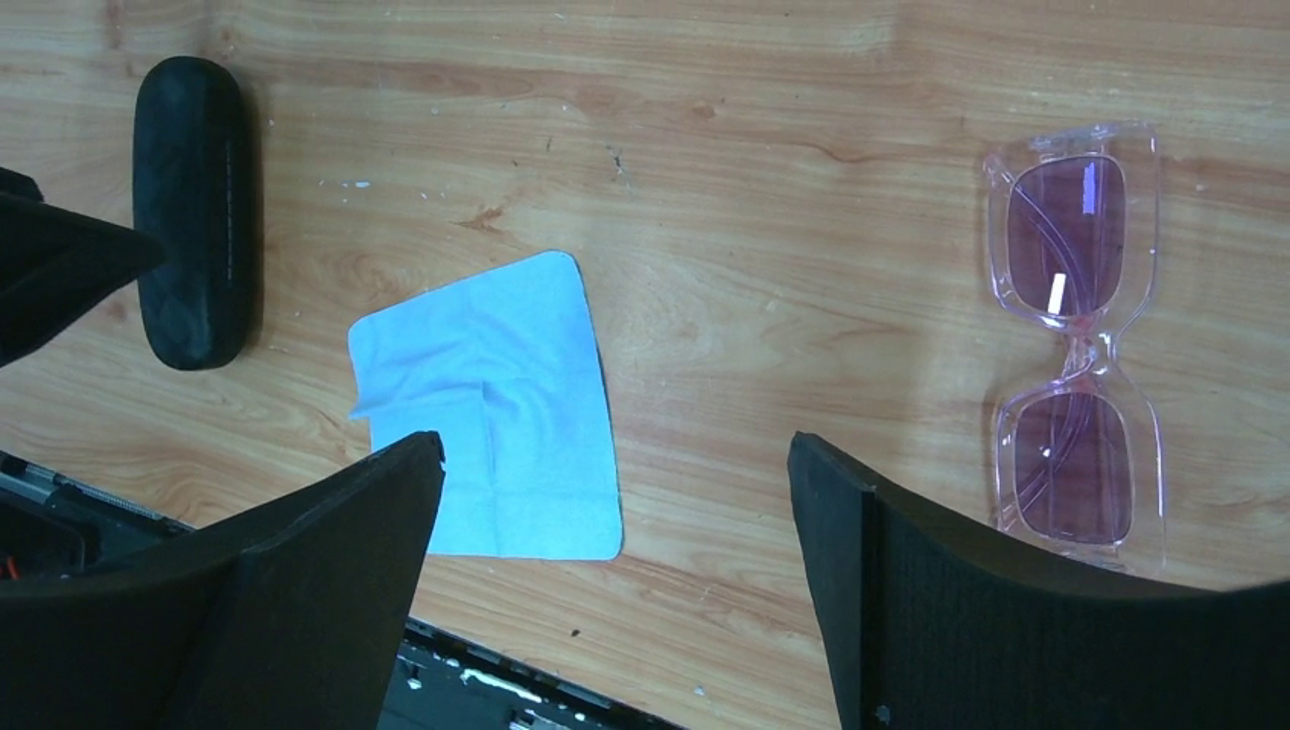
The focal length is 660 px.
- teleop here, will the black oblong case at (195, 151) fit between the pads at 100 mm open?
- yes
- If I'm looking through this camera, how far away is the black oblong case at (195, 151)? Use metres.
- That's 0.329 m.
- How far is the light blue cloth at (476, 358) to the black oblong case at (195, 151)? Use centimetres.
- About 18.3 cm, straight-line.
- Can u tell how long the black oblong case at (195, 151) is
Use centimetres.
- It's about 16.0 cm long.
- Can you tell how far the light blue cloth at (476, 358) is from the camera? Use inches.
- 12.1 in, roughly.
